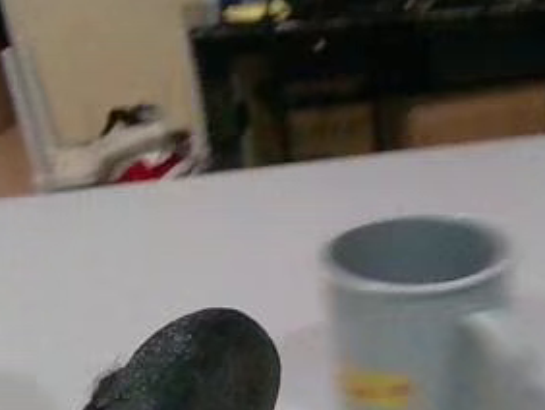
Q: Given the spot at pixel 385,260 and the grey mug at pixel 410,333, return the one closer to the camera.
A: The grey mug at pixel 410,333 is closest.
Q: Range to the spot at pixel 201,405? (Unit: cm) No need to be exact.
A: Its depth is about 8 cm.
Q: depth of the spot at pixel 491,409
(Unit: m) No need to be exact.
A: About 0.32 m.
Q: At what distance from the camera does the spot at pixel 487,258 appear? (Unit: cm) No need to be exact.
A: The camera is 34 cm from the spot at pixel 487,258.
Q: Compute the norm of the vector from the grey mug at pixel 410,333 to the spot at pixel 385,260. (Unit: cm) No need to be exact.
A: About 7 cm apart.
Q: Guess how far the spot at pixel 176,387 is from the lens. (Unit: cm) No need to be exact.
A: The depth is 8 cm.
